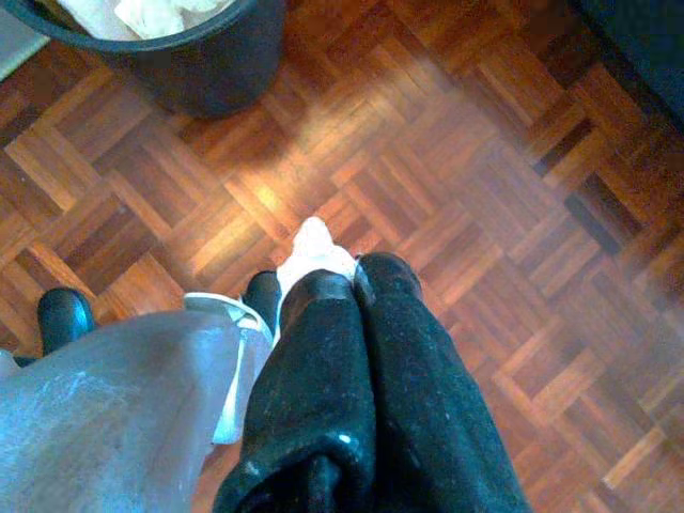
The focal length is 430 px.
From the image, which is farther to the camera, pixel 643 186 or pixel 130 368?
pixel 643 186

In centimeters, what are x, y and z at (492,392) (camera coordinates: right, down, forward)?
(23.7, 21.9, 67.1)

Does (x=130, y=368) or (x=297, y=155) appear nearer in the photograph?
(x=130, y=368)

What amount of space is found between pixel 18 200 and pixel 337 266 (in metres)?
0.72

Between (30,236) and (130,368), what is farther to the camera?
(30,236)

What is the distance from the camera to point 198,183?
2.121 ft

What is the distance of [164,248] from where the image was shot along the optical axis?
0.65 metres

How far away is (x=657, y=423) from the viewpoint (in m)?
0.69

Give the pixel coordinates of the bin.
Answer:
(181, 65)

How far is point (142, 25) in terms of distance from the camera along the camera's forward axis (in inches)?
18.54

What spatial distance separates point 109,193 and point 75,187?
1.97 inches

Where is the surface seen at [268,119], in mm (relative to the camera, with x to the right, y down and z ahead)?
(-108, -202, 650)

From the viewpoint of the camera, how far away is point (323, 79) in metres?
0.65

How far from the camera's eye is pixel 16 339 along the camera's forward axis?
635 mm

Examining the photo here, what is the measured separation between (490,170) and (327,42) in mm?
318

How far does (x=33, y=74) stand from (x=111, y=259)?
291mm

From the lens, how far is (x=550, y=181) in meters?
0.68

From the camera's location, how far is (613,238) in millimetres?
683

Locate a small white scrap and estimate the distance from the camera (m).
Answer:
(313,245), 0.114 m
